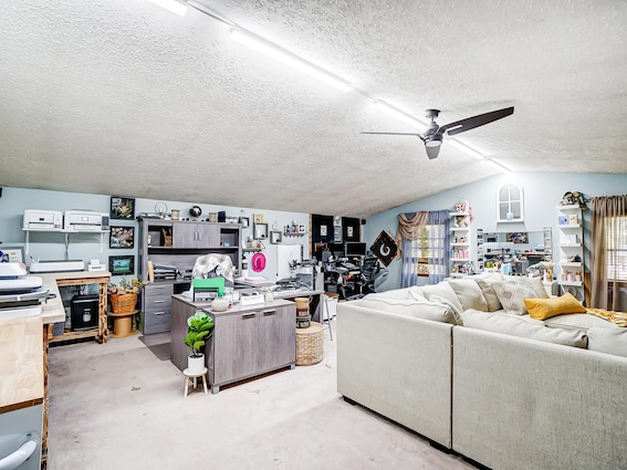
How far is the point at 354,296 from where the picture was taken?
753 cm

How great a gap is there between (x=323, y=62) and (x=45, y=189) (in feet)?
14.6

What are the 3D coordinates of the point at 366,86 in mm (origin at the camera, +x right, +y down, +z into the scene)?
(497, -1389, 3073)

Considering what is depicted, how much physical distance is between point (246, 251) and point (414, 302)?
4682 mm

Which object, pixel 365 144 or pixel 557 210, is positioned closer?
pixel 365 144

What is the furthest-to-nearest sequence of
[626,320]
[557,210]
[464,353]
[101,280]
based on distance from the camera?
[557,210], [101,280], [626,320], [464,353]

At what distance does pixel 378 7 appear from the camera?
193 cm

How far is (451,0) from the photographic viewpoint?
1833mm

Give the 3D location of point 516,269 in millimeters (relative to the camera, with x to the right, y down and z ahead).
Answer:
(4128, 694, 6660)

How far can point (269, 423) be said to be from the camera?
2474 mm

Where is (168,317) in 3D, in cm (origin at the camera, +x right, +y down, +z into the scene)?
(-223, 127, 504)

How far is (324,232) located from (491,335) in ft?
20.6

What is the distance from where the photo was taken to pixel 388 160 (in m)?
5.26

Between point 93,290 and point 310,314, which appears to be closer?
point 310,314

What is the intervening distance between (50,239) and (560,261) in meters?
8.37

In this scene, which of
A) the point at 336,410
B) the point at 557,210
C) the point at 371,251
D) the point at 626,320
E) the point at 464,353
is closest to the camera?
the point at 464,353

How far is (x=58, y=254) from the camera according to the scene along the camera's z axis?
474 cm

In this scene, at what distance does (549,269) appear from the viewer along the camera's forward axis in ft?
19.6

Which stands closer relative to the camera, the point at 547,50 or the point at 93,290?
the point at 547,50

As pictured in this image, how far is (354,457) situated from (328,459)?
0.54 feet

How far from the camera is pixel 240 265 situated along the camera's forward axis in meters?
6.19

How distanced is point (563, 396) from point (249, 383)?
248 centimetres

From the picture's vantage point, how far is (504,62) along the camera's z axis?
2446mm
